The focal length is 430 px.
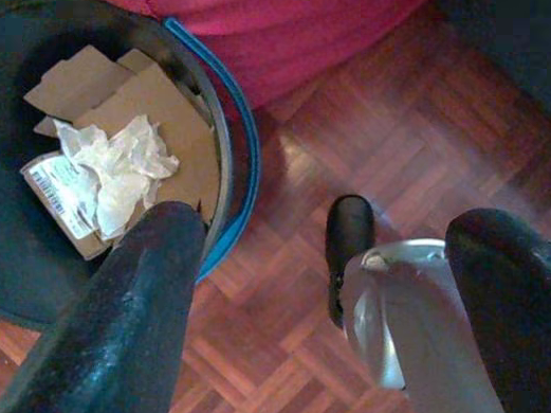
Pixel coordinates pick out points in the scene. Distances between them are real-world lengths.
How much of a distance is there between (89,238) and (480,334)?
1.591 feet

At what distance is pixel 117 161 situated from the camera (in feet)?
1.645

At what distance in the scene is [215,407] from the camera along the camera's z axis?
0.678m

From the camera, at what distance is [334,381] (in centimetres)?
65.2

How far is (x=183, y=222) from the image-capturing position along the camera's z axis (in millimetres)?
90

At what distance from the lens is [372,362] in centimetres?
32.1

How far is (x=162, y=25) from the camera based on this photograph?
357mm

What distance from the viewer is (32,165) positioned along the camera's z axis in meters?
0.477

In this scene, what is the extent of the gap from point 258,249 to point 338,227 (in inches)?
5.13

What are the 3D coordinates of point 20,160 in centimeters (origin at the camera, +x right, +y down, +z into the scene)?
(-28.2, -5.1, 48.1)

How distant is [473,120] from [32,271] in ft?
1.954

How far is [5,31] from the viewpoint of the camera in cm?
37.5

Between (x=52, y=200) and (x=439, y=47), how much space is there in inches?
21.64

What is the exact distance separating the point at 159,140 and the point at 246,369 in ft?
1.258

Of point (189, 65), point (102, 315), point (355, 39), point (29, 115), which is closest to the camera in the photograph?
point (102, 315)

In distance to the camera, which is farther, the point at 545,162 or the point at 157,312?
the point at 545,162

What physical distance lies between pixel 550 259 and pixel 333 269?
0.536 meters

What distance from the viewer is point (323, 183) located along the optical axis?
2.094 feet

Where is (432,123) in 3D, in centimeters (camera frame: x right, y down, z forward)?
(22.9, -12.2, 61.4)

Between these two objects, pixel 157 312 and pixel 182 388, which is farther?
pixel 182 388

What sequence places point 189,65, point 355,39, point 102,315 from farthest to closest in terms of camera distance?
point 355,39 > point 189,65 > point 102,315

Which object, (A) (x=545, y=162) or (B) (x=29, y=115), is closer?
(B) (x=29, y=115)

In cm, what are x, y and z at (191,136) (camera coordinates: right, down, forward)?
(-9.4, -7.8, 48.0)
